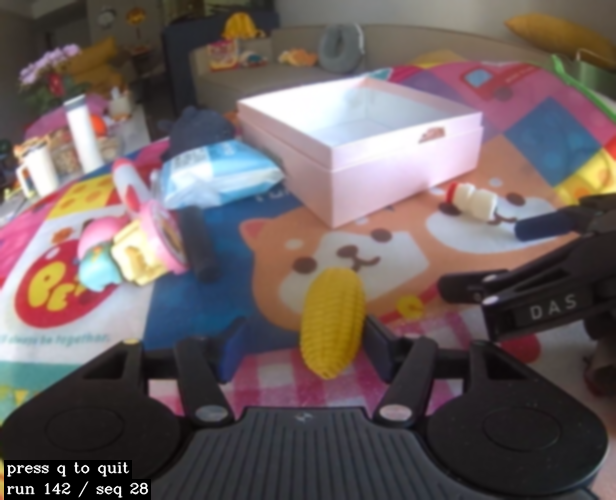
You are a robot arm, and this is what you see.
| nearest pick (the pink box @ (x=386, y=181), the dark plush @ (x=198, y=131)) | The pink box |
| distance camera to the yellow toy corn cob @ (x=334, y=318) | 13.2 cm |
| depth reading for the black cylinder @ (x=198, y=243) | 21.0 cm |
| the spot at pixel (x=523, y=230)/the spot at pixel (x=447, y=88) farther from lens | The spot at pixel (x=447, y=88) |
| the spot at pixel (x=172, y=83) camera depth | 210.6 cm |
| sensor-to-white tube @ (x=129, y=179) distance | 27.3 cm |
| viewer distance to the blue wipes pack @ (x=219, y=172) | 24.9 cm |
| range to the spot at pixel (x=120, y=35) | 371.2 cm |
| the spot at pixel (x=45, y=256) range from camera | 22.8 cm |
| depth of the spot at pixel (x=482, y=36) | 78.3 cm |
